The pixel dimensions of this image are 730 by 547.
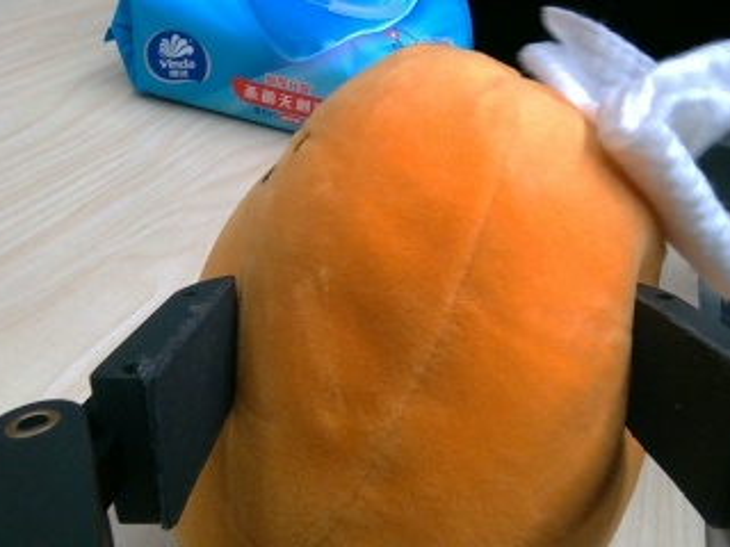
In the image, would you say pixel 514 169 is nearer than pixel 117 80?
Yes

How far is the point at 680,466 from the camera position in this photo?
0.237 ft

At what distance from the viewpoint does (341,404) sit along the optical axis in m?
0.07

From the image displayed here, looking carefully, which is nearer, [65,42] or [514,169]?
[514,169]

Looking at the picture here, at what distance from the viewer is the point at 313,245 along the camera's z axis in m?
0.08

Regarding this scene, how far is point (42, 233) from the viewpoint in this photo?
0.21m

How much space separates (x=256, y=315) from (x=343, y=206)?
0.02 metres

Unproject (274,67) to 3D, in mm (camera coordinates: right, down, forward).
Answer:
(-48, -110, 265)

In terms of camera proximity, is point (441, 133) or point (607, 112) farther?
point (607, 112)

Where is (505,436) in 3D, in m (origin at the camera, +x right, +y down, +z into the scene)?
(0.020, 0.023, 0.071)

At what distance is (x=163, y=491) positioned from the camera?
0.07 m

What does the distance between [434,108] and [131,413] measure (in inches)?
2.44

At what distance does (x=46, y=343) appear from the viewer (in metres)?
0.18

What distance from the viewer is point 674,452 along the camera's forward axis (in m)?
0.07

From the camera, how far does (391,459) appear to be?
0.233 feet

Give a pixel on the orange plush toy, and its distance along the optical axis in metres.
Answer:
(427,320), 0.071 metres

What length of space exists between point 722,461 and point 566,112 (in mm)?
67

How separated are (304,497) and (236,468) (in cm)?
1.5
